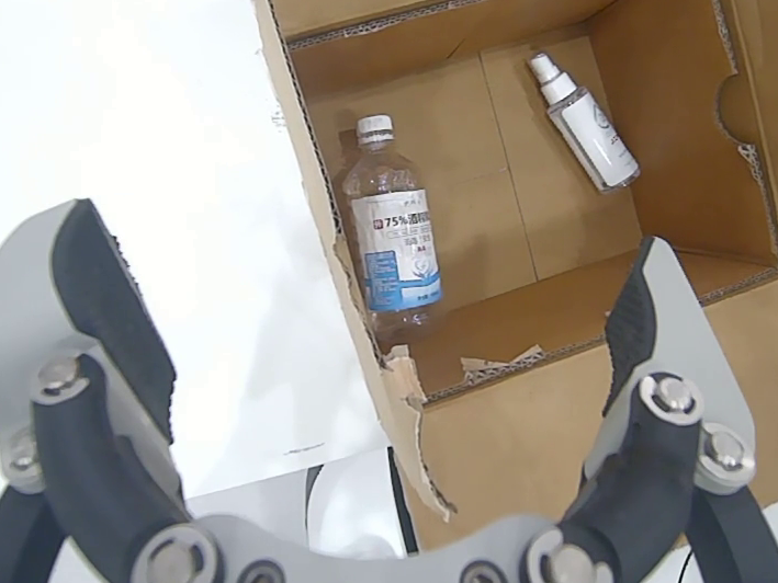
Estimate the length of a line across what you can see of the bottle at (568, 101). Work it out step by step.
Physical size ≈ 14.1 cm
Opposite edges: (536, 54), (624, 185)
Apparent size = √((624 − 536)² + (185 − 54)²) = 158 px
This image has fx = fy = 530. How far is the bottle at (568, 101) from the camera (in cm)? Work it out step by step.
Depth = focal length × physical size / apparent size = 530 × 14.1 / 158 = 47.3 cm
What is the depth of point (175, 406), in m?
0.456
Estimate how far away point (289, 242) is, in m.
0.467
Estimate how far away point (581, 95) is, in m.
0.455
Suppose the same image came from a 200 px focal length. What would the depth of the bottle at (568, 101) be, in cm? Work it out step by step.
Depth = focal length × physical size / apparent size = 200 × 14.1 / 158 = 17.8 cm
